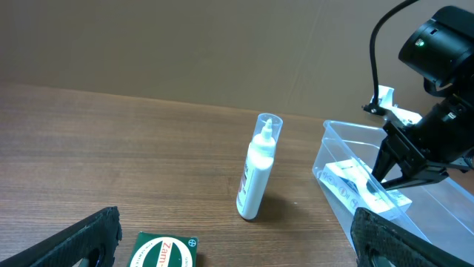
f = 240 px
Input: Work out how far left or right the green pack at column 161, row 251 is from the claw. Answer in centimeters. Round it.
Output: 7 centimeters to the left
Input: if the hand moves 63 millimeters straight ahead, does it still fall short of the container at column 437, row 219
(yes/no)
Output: yes
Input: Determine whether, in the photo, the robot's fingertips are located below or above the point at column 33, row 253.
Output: above
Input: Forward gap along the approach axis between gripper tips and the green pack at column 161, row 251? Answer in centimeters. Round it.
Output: about 8 centimeters
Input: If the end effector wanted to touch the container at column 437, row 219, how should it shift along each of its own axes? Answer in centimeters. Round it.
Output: 25 centimeters to the right, 16 centimeters down and 15 centimeters forward
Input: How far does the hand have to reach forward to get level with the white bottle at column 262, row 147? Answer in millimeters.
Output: about 170 millimeters
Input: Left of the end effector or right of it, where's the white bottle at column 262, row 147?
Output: right
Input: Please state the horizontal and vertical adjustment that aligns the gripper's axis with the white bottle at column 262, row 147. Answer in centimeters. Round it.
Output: 3 centimeters to the right and 6 centimeters down
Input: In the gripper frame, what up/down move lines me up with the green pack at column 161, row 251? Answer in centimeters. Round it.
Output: 13 centimeters down
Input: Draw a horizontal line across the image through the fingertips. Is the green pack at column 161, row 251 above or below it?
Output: below
